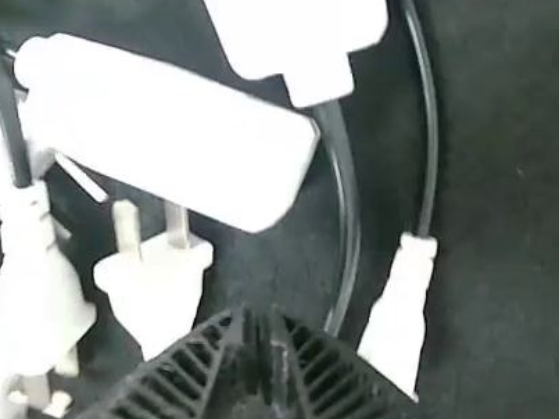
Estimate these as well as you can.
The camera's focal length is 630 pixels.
[request] What's the z-distance of point <187, 378> from the camera?
[reply] I'd estimate 10.6 cm.
[request] Say how much deeper point <121, 251> sits than point <261, 164>.
[reply] Approximately 2.2 cm.
[request] Along the viewing direction, how far away is point <530, 113>?
[reply] 12.8 cm or so.
